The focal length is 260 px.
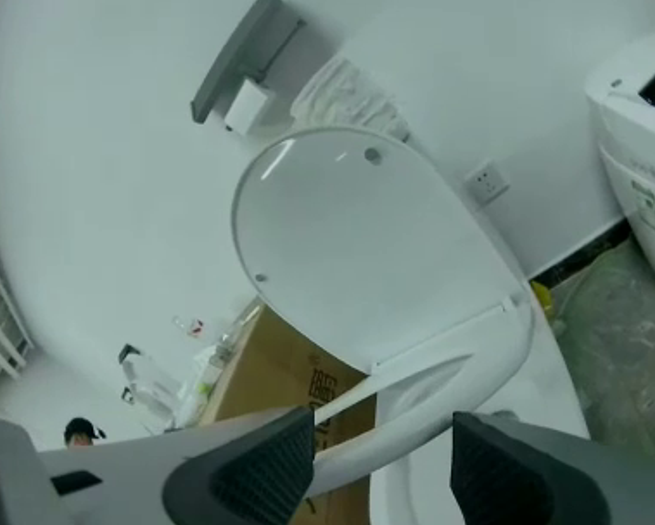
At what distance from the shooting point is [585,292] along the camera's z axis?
540mm

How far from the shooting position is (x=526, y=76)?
0.38 metres

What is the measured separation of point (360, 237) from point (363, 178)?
79mm

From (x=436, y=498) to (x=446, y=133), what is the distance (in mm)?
726

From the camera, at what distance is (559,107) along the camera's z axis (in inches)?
15.50

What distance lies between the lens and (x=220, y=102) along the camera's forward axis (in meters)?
0.55

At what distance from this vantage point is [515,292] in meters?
0.31

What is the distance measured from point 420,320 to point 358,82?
1.160 feet

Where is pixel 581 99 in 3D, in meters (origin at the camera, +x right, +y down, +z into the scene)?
(0.534, -0.385, 0.363)

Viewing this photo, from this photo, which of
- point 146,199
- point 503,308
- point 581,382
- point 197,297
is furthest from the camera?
point 197,297

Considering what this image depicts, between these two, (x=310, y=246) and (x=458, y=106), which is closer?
(x=310, y=246)

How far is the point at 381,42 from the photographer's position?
1.406 ft

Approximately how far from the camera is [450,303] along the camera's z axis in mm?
361

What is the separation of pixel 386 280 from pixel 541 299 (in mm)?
632

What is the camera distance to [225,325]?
1.03 metres

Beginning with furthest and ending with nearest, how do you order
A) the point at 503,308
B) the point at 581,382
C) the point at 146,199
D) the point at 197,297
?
1. the point at 197,297
2. the point at 146,199
3. the point at 581,382
4. the point at 503,308

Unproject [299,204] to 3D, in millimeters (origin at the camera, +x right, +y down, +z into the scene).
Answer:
(-37, -76, 350)

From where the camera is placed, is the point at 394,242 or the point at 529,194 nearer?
the point at 394,242

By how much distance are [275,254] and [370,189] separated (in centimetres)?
18.4

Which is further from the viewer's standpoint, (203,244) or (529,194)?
(203,244)

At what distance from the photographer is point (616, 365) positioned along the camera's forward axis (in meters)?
0.36

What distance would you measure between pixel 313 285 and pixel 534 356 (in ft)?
1.12

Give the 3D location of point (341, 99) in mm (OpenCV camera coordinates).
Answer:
(10, -192, 286)
